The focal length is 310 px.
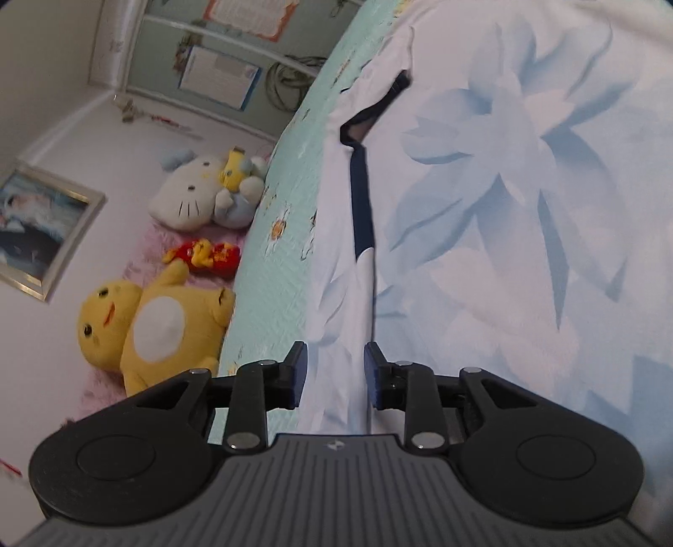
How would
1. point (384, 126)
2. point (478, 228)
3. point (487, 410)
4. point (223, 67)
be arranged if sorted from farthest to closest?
point (223, 67), point (384, 126), point (478, 228), point (487, 410)

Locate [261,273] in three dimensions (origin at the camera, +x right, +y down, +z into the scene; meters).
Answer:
(-0.162, -0.002, 0.642)

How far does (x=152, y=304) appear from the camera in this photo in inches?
36.24

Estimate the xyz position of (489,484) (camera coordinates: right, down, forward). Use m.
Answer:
(0.028, 0.039, 0.044)

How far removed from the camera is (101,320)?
0.843m

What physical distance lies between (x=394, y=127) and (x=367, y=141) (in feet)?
0.185

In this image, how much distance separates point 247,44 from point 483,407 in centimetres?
256.6

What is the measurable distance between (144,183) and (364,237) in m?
1.943

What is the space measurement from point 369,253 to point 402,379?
0.506 feet

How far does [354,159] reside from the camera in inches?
13.28

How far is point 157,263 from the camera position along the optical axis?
4.222 feet

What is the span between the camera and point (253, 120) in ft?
7.731

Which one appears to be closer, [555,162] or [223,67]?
[555,162]

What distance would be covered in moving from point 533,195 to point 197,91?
274.9cm

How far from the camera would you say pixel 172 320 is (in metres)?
0.891

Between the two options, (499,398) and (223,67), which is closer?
(499,398)

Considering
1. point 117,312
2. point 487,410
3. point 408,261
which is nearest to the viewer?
point 487,410

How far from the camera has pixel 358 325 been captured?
0.219 metres

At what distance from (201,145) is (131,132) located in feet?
1.915

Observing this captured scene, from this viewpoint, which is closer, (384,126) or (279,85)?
(384,126)

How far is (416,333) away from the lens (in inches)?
6.60

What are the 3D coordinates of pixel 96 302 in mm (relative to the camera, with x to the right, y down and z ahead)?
(-867, 100, 873)

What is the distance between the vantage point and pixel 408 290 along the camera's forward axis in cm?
18.7
